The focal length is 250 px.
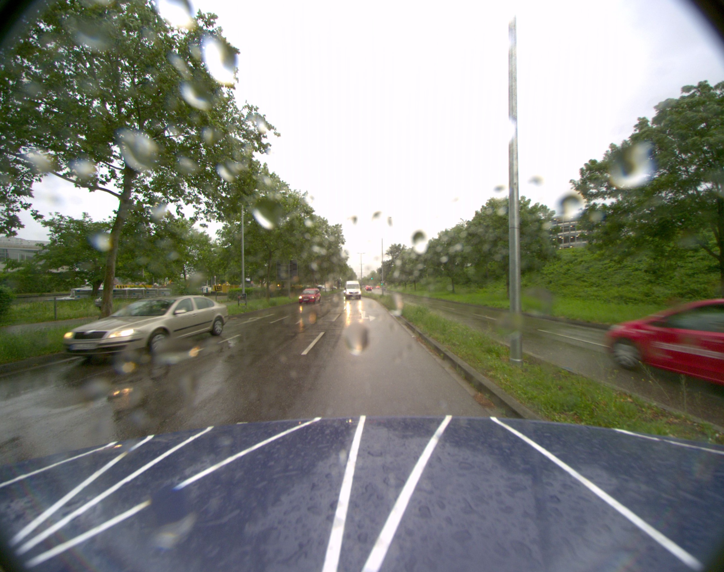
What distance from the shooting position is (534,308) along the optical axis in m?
16.0

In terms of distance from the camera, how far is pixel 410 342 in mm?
7421

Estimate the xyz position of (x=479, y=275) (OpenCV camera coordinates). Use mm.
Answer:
(21566, -2451, 47386)

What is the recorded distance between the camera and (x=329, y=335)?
29.6 feet

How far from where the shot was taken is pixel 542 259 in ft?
78.8

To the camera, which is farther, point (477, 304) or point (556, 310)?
point (477, 304)

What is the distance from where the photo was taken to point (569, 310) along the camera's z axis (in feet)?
48.9

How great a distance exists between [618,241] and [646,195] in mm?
2663

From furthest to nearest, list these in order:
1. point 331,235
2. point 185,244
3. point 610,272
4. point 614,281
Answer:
point 331,235 → point 610,272 → point 614,281 → point 185,244

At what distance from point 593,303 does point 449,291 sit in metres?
30.9

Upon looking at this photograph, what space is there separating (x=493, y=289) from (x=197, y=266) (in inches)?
1796

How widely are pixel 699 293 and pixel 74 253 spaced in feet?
141

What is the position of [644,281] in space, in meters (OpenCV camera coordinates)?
(19.22, -0.48, 17.37)

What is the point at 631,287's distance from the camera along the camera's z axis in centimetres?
1807

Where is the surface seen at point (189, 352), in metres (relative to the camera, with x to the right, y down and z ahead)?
(-4.92, 1.79, 7.20)

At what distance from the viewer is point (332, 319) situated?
13.5m

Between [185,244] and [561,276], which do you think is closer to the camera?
[185,244]

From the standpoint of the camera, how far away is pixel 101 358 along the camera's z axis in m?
5.42

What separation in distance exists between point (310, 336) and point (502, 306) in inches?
595

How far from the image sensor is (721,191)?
29.2ft

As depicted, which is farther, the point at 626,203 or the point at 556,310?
the point at 556,310

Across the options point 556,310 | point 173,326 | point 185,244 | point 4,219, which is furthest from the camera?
point 556,310

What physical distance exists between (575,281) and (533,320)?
42.9 feet
